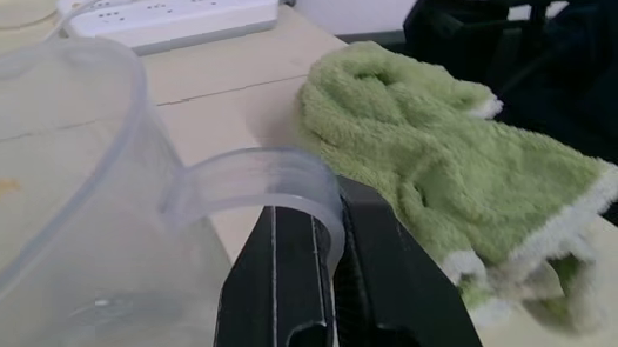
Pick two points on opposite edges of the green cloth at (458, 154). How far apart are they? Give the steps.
Actual size: about 13.8 cm
Endpoints: (348, 47), (561, 254)
Apparent size = sqrt((561 - 348)^2 + (254 - 47)^2) = 297 px
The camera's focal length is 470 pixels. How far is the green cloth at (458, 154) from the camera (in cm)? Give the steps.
Depth = focal length * actual size / apparent size = 470 * 13.8 / 297 = 21.8 cm
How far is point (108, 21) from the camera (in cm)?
38.4
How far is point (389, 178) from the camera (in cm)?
22.9
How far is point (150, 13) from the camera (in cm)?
39.6
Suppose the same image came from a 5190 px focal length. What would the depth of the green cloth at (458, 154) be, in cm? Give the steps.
Depth = focal length * actual size / apparent size = 5190 * 13.8 / 297 = 241.2 cm
